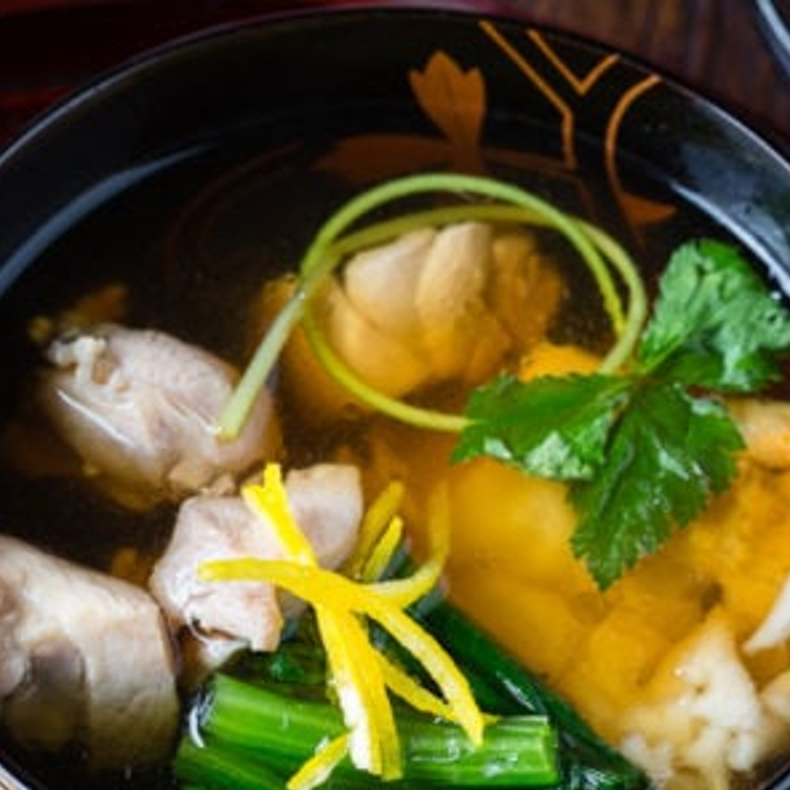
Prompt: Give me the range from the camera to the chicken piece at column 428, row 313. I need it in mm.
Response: I'd say 348 mm.

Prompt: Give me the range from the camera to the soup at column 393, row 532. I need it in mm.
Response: I'd say 327 mm.

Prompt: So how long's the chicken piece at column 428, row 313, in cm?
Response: 3.3 cm or so.

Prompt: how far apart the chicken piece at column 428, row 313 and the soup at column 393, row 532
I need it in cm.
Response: 3.3 cm or so.

